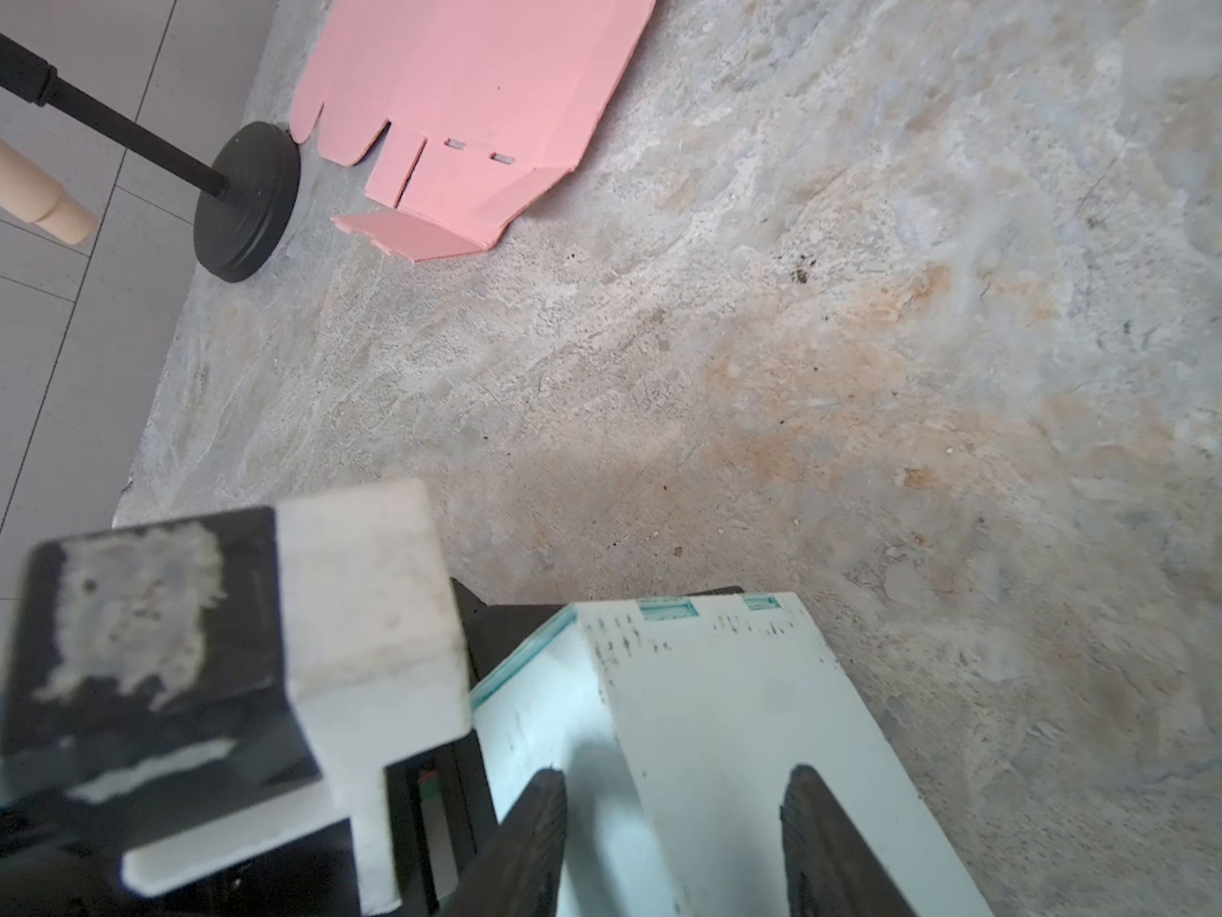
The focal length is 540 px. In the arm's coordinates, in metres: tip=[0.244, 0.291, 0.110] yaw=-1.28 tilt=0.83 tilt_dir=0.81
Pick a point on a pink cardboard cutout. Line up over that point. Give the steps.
Pink cardboard cutout: at (482, 62)
Spot straight below the gripper: (800, 715)
Gap right in the picture: about -0.161 m
Gap up in the picture: about 0.325 m
Picture right, in the arm's axes = (cos(yaw), sin(yaw)) = (cos(-1.28), sin(-1.28)) = (0.287, -0.958)
Picture up, in the arm's axes = (-sin(yaw), cos(yaw)) = (0.958, 0.287)
Move = gap right * picture right + gap up * picture up = -0.161 * (0.287, -0.958) + 0.325 * (0.958, 0.287) = (0.265, 0.248) m
Target = tip + move = (0.244, 0.291) + (0.265, 0.248) = (0.509, 0.539) m
Length of the move = sqrt(0.265^2 + 0.248^2) = 0.363 m
Lined up before moving (within 0.02 m)? 0.363 >= 0.02, so no
